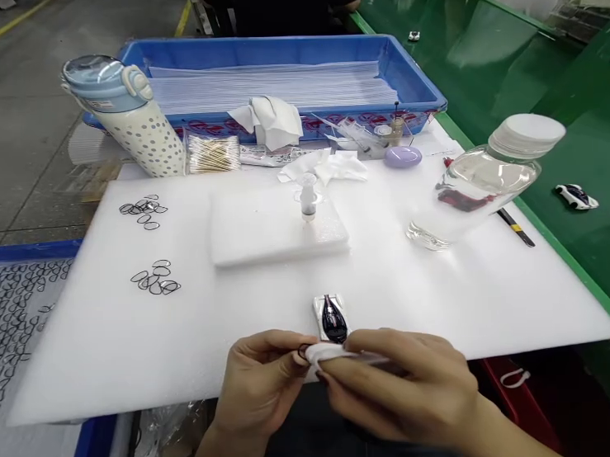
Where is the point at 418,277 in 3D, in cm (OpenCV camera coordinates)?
(13.3, 7.6, 29.1)

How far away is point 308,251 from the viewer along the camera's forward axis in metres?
0.286

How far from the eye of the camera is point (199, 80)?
2.105 feet

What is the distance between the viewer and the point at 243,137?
48.0cm

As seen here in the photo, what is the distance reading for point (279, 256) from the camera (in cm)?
28.4

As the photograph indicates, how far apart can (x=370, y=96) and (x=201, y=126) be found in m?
0.368

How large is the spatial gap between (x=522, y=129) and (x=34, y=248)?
0.785 metres

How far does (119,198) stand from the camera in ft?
1.300

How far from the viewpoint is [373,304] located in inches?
10.71

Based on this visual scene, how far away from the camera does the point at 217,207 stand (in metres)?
0.324

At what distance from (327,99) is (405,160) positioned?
297 mm

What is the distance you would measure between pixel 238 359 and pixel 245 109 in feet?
1.402

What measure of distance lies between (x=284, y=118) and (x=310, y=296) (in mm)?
337

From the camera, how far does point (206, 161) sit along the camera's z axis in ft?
1.418

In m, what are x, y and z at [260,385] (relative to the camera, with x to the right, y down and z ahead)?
(-0.031, 0.146, 0.170)

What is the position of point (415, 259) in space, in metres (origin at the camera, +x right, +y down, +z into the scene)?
(0.136, 0.052, 0.308)

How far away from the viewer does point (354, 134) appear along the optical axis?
1.407 ft
